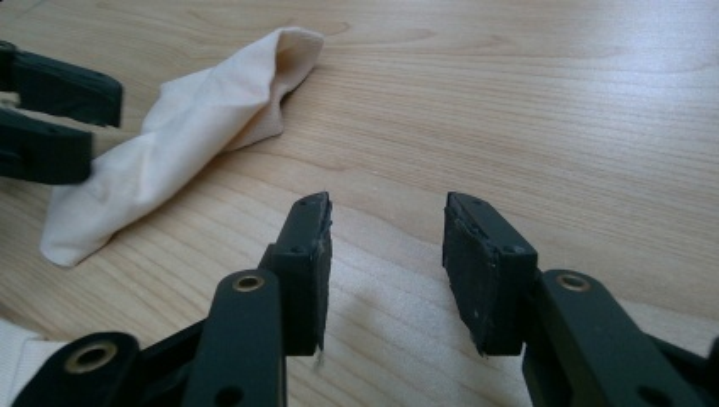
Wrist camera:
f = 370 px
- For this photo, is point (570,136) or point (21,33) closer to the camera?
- Point (570,136)
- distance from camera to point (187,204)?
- 6.3 inches
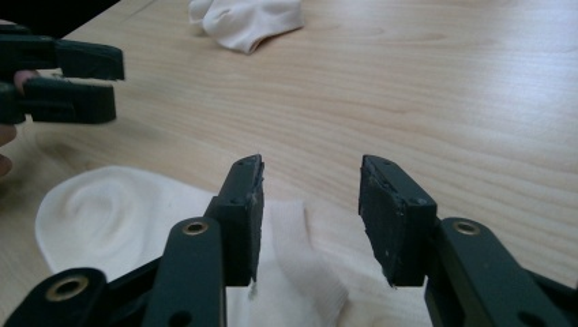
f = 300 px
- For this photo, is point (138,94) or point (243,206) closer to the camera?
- Point (243,206)
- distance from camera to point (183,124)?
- 9.4 inches
